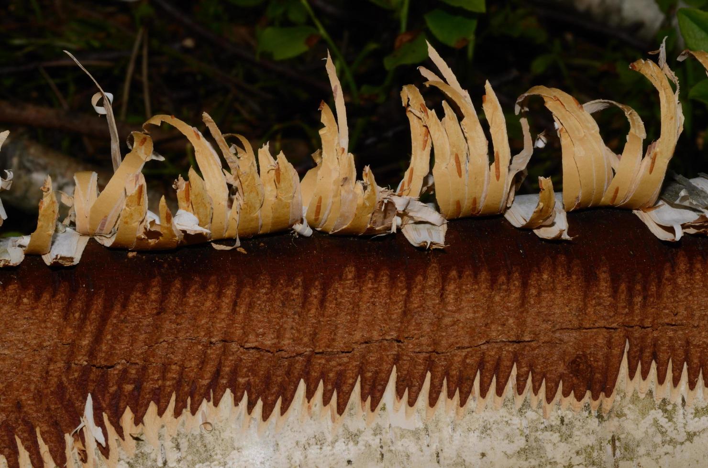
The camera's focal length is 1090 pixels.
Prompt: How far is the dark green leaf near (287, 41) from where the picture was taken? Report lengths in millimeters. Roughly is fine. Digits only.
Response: 575

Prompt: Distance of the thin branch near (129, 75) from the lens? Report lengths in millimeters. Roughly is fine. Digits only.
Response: 707

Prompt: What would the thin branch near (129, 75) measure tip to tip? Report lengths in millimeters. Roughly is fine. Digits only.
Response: 61

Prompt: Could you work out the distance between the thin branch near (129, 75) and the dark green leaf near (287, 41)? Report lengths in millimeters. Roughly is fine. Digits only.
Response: 172

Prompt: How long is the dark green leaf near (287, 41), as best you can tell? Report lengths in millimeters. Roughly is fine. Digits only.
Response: 32

